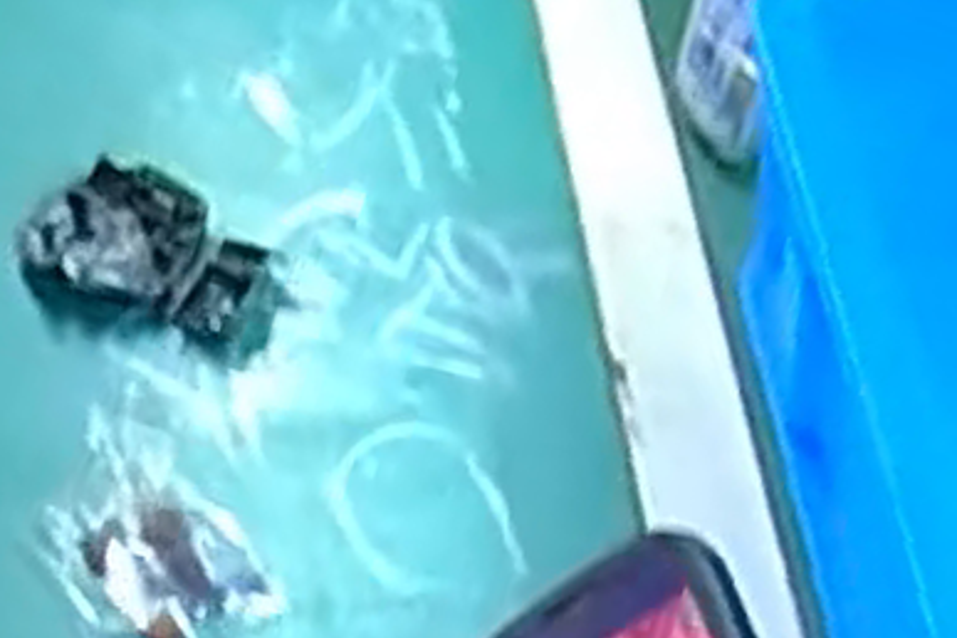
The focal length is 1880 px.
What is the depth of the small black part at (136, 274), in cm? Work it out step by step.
Endpoints: (31, 211), (279, 316)
Real span ~ 8.9 cm
Apparent span = sqrt((279 - 31)**2 + (316 - 211)**2) = 269 px
Distance = focal length * real span / apparent span = 1880 * 8.9 / 269 = 62.2 cm
